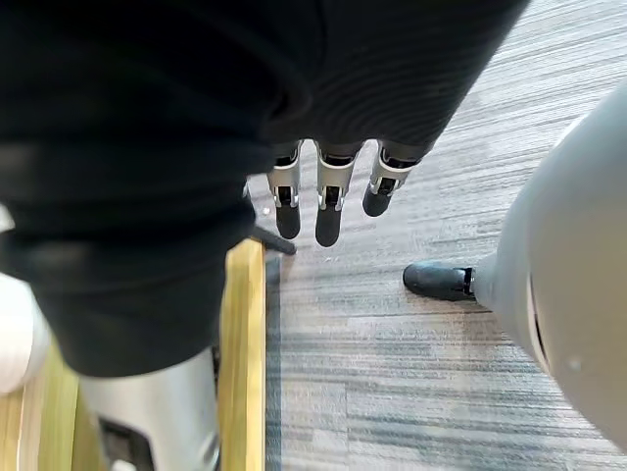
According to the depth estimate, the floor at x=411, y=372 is 50 cm from the camera.
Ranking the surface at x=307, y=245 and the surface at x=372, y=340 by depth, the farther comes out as the surface at x=307, y=245.
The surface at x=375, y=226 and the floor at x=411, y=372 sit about 27 cm from each other.
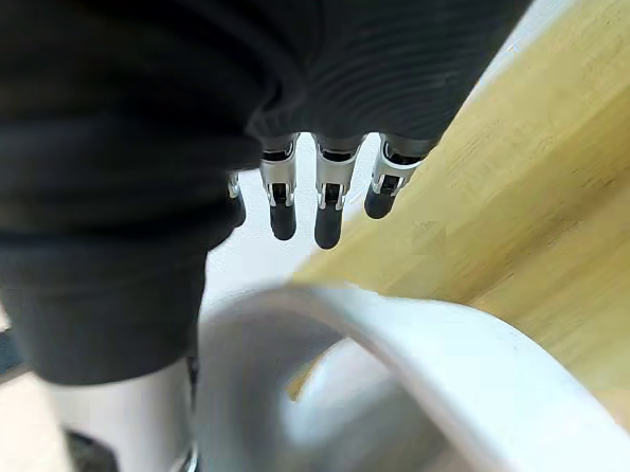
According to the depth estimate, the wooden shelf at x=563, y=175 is 18 cm from the camera.
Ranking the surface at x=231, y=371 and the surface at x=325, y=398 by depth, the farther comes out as the surface at x=325, y=398.
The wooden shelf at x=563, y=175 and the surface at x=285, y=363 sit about 18 cm from each other.
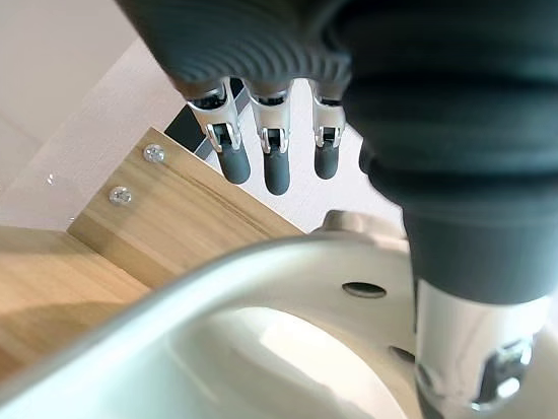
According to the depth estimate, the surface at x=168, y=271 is 15 cm from the camera.
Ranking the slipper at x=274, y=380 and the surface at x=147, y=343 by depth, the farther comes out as the slipper at x=274, y=380.
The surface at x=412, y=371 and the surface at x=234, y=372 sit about 7 cm from each other.
